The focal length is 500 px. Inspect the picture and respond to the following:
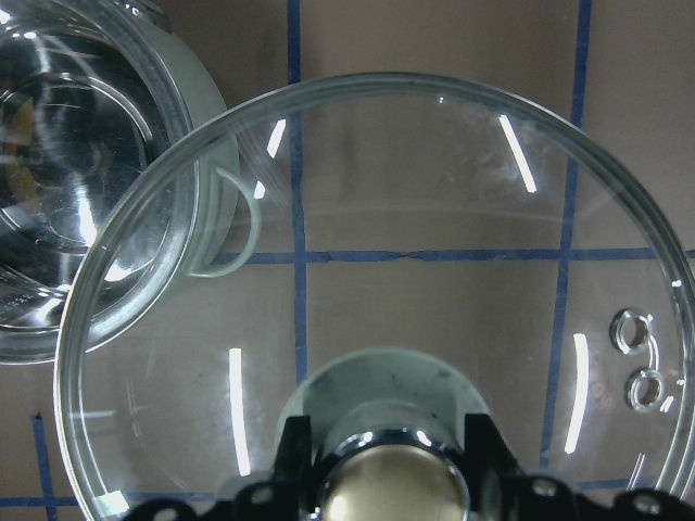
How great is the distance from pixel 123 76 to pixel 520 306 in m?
0.374

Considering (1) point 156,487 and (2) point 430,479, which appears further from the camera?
(1) point 156,487

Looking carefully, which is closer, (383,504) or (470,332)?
(383,504)

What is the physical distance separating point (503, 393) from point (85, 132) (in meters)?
0.418

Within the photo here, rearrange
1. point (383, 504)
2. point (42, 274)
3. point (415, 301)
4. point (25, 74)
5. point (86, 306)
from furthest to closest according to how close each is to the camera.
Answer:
point (415, 301) → point (42, 274) → point (25, 74) → point (86, 306) → point (383, 504)

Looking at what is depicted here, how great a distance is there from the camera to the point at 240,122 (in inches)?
6.82

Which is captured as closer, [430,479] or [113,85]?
[430,479]

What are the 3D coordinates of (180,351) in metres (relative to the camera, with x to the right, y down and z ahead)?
(-0.139, 0.076, 0.402)

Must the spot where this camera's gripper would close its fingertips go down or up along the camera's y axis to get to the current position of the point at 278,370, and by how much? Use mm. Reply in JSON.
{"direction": "down", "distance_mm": 42}

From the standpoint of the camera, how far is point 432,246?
44.1 centimetres

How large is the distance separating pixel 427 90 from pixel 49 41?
301mm

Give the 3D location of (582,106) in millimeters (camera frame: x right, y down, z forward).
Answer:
(192, -126, 420)

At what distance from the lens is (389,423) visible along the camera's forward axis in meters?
0.133

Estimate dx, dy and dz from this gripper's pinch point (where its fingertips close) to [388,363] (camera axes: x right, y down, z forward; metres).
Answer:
(0.000, -0.028, -0.008)

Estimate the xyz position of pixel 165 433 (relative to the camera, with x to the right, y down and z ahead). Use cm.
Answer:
(-14.8, 13.9, 39.4)

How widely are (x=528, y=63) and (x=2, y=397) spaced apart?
549mm

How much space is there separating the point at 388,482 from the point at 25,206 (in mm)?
377

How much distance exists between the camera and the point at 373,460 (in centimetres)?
12.6

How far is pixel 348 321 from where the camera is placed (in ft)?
1.484

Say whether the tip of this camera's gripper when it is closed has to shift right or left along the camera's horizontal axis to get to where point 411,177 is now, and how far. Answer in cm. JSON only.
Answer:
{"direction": "right", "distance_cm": 3.6}

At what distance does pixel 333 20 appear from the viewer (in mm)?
398

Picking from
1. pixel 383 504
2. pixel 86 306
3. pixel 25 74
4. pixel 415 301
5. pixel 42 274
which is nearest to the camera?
pixel 383 504

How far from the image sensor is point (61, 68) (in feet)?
1.163

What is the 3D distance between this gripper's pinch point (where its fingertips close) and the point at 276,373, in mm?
297

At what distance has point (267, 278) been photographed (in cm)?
44.1

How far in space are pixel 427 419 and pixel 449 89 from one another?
0.355 ft

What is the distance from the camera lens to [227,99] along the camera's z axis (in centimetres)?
40.8
